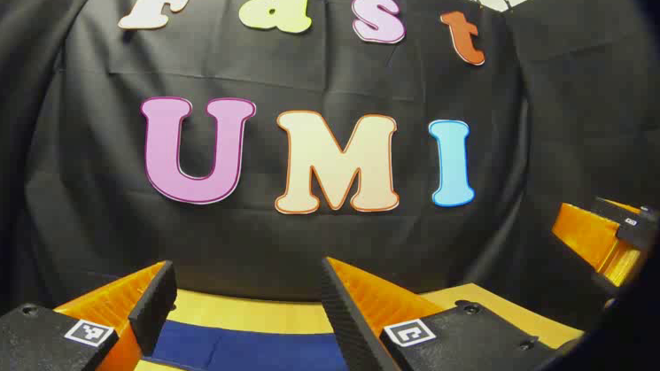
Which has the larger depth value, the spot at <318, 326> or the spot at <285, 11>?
the spot at <285, 11>
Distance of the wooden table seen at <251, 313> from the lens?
0.665 meters
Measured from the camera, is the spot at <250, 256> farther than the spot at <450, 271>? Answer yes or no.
no
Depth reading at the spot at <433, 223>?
0.818 meters
